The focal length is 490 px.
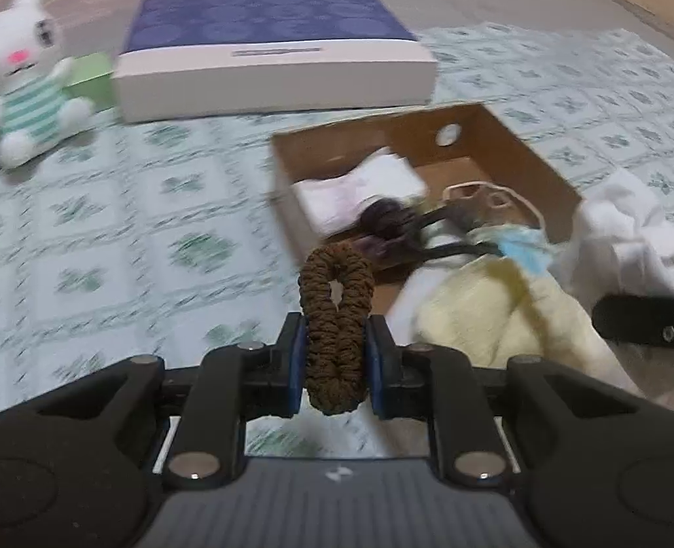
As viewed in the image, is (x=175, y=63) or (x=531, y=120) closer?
(x=175, y=63)

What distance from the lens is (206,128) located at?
47.8 centimetres

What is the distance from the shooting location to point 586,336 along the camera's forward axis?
0.277 metres

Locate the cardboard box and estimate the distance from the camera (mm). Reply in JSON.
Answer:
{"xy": [542, 171], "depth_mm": 388}

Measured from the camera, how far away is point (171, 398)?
9.1 cm

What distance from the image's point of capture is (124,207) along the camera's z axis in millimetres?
392

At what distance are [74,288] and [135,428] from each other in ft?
0.986

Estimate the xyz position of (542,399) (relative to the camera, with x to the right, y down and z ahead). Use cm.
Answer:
(3.5, 2.3, 7.8)

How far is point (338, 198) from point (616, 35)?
3.069 ft

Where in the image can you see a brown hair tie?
(337,328)

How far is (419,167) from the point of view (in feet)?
1.503

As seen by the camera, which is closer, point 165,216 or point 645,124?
point 165,216

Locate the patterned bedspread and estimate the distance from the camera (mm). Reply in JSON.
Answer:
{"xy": [25, 250], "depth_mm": 345}

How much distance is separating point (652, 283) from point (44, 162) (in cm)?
50.2

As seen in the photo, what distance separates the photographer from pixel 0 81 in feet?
1.161

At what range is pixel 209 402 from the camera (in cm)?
8.0

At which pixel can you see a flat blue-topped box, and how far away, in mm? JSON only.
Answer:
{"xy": [273, 54], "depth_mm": 479}

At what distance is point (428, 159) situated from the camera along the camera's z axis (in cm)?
45.9

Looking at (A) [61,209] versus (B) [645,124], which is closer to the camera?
(A) [61,209]

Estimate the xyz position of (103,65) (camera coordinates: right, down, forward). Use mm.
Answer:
(-268, -228, 473)

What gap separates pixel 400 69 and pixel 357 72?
49 mm
